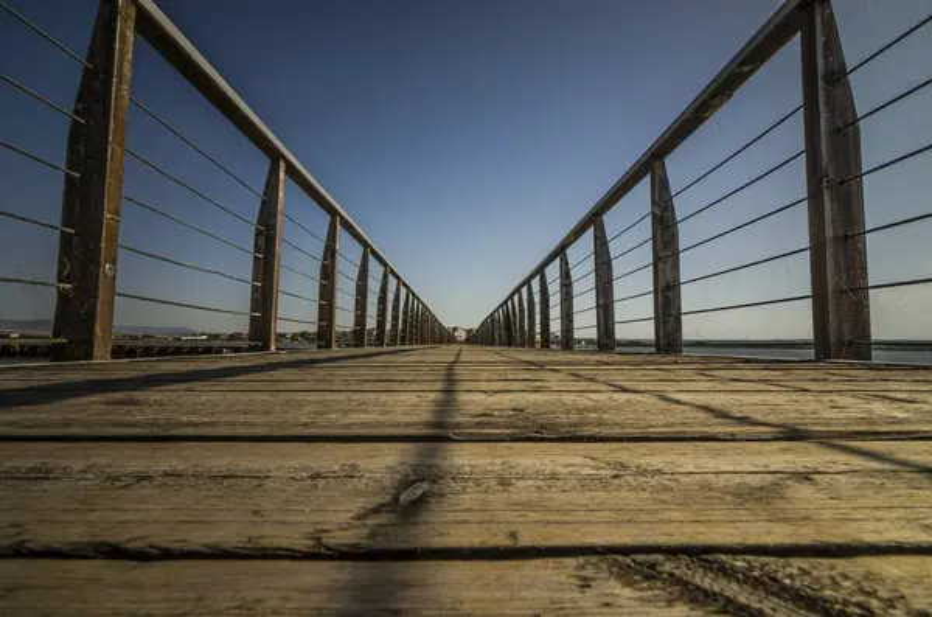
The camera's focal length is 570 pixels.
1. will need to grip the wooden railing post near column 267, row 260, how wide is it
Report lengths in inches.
Just about 5.2 in.
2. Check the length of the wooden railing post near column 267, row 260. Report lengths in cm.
close to 100.0 cm
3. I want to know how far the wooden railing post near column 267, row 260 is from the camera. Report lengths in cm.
Approximately 302.0 cm.
